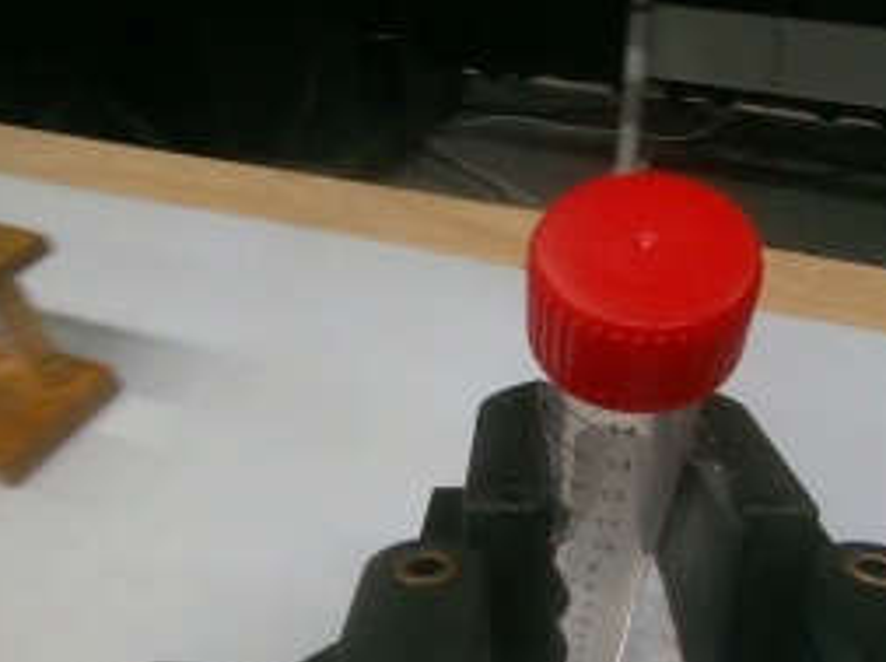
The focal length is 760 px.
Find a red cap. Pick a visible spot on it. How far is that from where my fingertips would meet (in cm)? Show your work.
Where the fingertips would meet: at (591, 453), depth ≈ 11.2 cm
Red cap: at (642, 260), depth ≈ 5.7 cm
Forward = object depth − fingertip depth = 5.7 − 11.2 = -5.5 cm
Right of the fingertips ≈ -0.1 cm
Down from the fingertips ≈ -1.8 cm
Distance = √(forward² + right² + down²) = √((-5.5)² + (-0.1)² + (-1.8)²) = 5.8 cm
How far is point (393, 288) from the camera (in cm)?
42.5
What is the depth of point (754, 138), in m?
1.949
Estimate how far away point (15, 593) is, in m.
0.284
